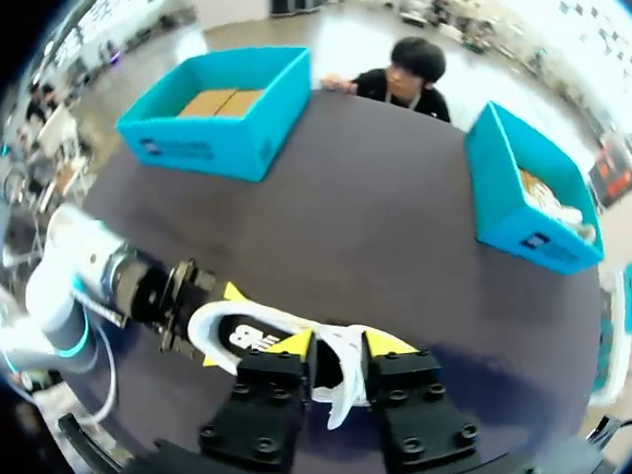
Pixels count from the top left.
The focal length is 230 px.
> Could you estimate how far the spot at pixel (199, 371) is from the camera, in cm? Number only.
27.1
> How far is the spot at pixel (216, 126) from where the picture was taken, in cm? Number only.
28.3
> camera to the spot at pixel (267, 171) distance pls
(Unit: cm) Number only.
40.6
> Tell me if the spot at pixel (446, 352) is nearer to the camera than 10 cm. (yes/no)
No.
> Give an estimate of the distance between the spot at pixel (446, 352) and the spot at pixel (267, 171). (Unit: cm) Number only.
43.3
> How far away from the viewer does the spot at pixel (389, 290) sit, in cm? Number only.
31.9
